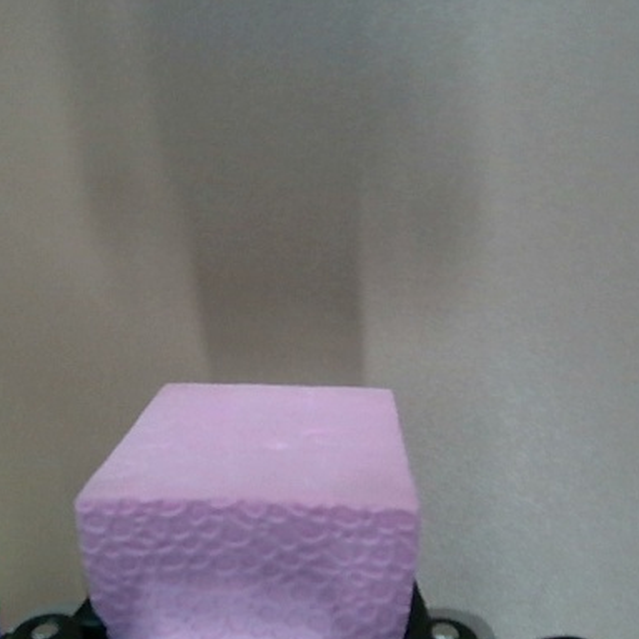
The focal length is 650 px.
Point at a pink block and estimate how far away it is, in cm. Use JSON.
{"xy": [248, 518], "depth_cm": 10.8}
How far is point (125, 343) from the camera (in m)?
0.266
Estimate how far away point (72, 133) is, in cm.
24.9
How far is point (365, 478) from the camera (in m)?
0.114
